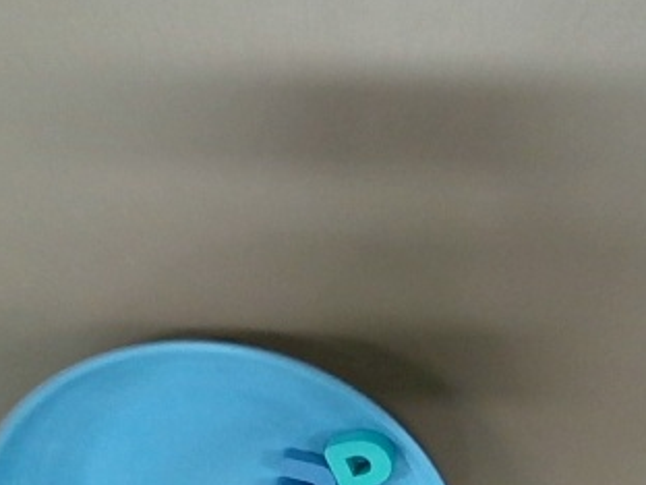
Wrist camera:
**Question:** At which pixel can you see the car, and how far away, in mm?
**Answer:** can't see any car

**Question:** Please report the distance between the lens and the point at column 27, row 258. Use mm.
**Answer:** 311 millimeters

**Question:** Where in the image can you see the blue plate?
**Answer:** column 108, row 459

